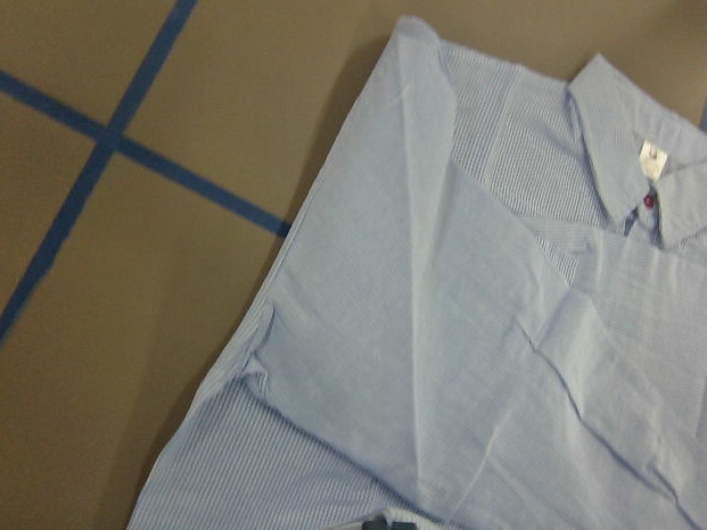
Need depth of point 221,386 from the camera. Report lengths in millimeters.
292 millimeters.
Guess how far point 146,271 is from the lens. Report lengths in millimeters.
290 millimeters.
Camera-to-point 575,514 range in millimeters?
359 millimeters.
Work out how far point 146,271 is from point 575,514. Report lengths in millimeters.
321 millimeters.
